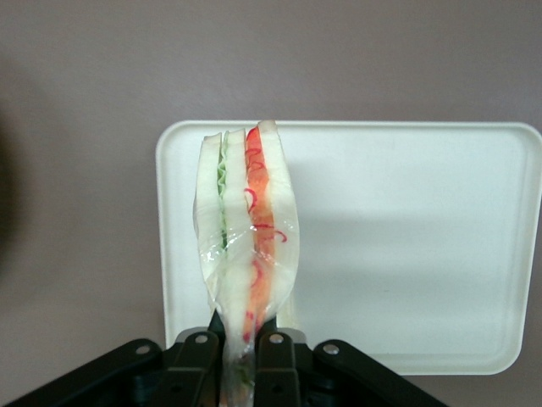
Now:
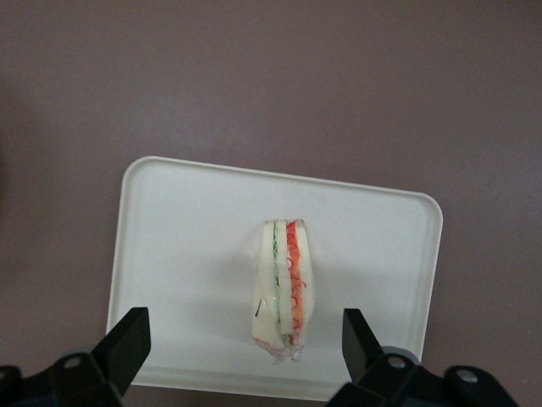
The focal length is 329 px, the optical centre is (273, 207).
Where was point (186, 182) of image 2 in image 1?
hidden
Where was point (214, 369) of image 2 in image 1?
hidden
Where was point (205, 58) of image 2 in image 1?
out of view
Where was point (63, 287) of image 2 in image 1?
[111, 280]
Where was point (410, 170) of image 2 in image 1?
[500, 96]
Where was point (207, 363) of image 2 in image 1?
hidden
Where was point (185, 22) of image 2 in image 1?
out of view
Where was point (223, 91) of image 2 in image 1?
[258, 29]
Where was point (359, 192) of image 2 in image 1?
[436, 133]
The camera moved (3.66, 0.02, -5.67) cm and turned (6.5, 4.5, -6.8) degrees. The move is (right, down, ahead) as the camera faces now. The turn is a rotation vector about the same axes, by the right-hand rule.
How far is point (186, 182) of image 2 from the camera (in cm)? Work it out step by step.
Same point in image 1: hidden, so can't triangulate
Depth by eye ≈ 37.9 cm
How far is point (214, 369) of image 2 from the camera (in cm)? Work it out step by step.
Same point in image 1: hidden, so can't triangulate
Depth by eye ≈ 39.2 cm
